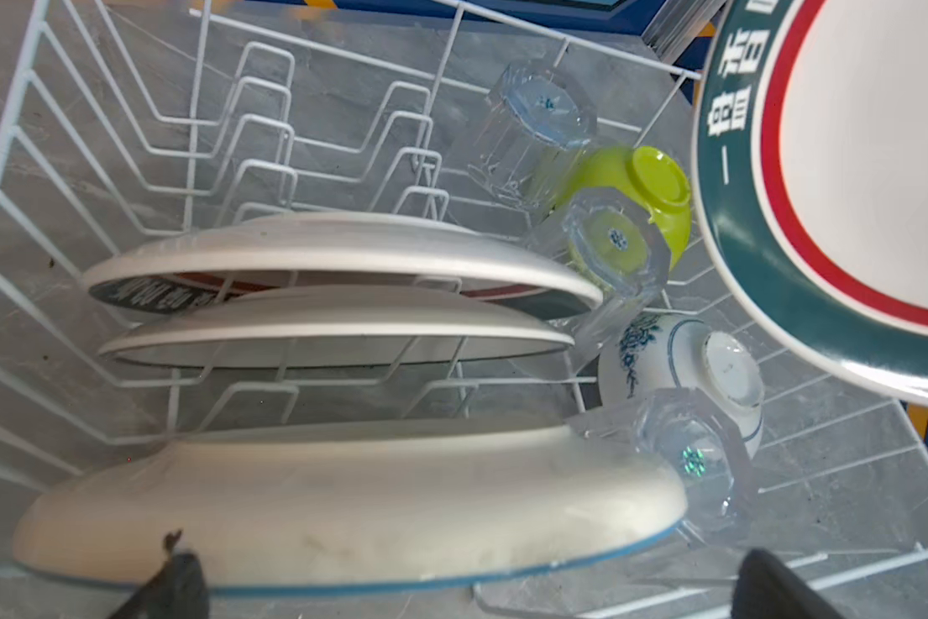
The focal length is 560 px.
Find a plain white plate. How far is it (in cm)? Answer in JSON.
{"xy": [347, 508], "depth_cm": 11.5}
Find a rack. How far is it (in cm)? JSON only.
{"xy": [218, 109], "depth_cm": 37.8}
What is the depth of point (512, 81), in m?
0.342
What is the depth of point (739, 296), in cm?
17.9
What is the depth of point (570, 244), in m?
0.293
